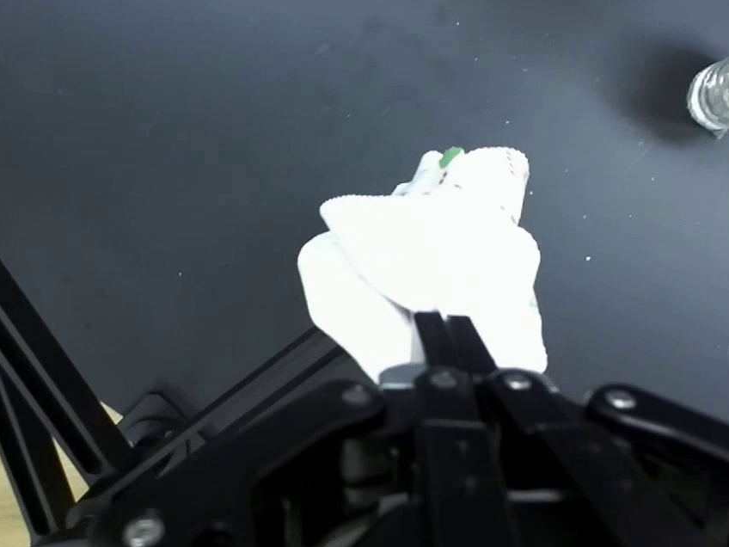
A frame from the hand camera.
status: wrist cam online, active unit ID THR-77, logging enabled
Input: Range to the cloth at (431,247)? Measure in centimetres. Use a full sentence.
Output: The camera sees the cloth at (431,247) at a depth of 18.4 cm.
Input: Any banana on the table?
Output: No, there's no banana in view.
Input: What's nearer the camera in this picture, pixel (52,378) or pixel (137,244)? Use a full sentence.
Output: Pixel (52,378) and pixel (137,244) differ in depth, and the closer of them is pixel (52,378).
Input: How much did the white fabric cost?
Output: Can't tell from the photo.
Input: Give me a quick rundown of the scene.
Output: A black gripper reaches in from the bottom over a dark, speckled surface. Its tips are at a crumpled white cloth with a bit of green near the top. A clear, shiny object is cut off at the right edge.
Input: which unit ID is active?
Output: It's THR-77.
